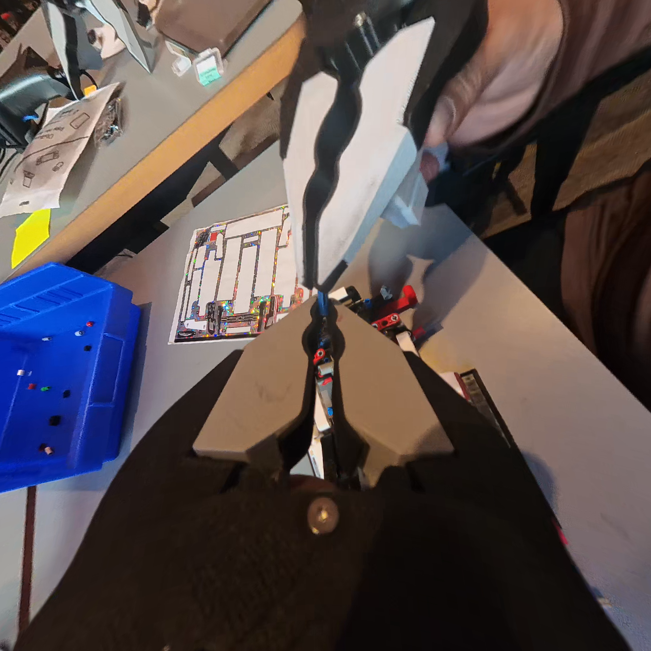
* **measured depth of point column 640, row 270 (m):** 0.203
* **farther from viewpoint point column 2, row 36 vs point column 560, row 401:** point column 2, row 36
* **lens-to-point column 501, row 608 distance (m):** 0.040
* **closer to viewer point column 50, row 552 vs point column 271, row 436:** point column 271, row 436
* **point column 640, row 270 to point column 560, row 401 straight line (m):** 0.125
* **true distance point column 271, row 436 to point column 2, row 36 (m):** 5.586
